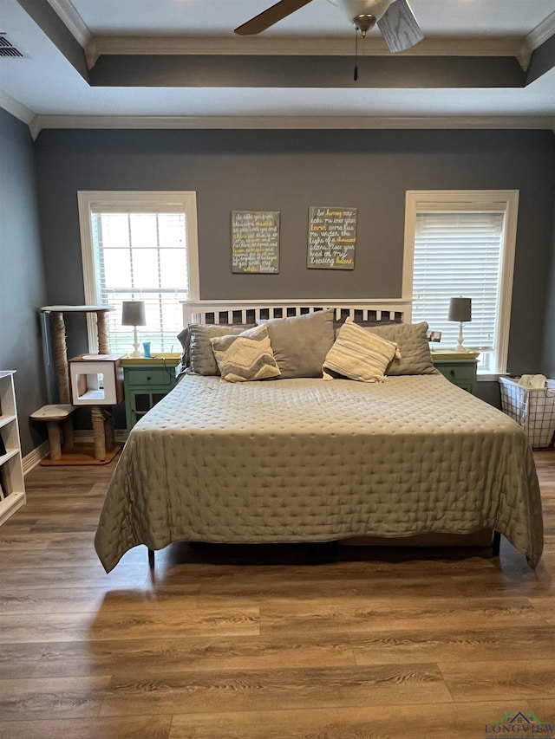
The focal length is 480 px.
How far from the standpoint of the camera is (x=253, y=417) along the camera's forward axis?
234cm

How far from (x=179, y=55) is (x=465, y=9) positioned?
1.75 meters

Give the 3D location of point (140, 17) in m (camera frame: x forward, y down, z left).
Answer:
(2.82, -2.08, 0.81)

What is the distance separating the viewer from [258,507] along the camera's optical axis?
218 centimetres

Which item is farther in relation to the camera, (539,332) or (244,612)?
(539,332)

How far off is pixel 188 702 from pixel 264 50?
11.6 ft

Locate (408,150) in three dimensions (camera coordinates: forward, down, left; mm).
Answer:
(3920, -1803, -1072)

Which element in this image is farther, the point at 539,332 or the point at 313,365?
the point at 539,332

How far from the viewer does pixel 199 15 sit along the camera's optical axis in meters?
2.78

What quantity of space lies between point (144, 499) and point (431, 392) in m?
1.72

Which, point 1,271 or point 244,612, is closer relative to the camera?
point 244,612

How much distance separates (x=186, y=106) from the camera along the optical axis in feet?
11.6

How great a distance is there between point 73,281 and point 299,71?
2.39 m

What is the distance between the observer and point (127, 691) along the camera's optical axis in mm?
1623

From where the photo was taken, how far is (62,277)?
3.99 m

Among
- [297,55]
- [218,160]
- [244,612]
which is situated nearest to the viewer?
[244,612]

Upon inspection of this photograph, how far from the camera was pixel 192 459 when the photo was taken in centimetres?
215

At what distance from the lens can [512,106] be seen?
3570 mm

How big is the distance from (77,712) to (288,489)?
1094 mm

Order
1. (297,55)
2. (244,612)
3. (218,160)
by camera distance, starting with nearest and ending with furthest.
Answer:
1. (244,612)
2. (297,55)
3. (218,160)

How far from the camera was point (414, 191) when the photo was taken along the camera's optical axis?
13.0ft

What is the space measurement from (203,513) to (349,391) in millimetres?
1156

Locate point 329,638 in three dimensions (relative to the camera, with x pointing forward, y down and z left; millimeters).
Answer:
(1863, 1050, -205)
